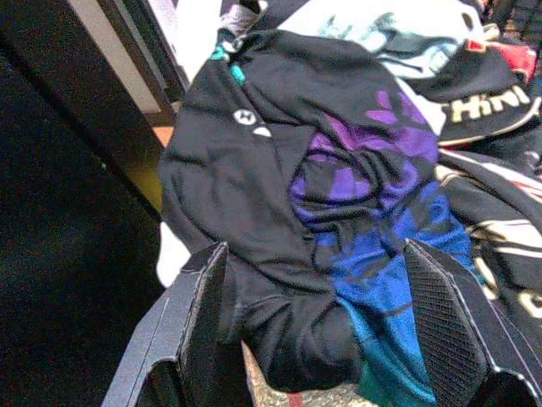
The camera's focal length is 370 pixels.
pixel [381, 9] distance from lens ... 26.2cm
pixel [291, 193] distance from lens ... 24.5cm
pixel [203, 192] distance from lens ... 26.2cm
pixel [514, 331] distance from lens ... 7.3cm
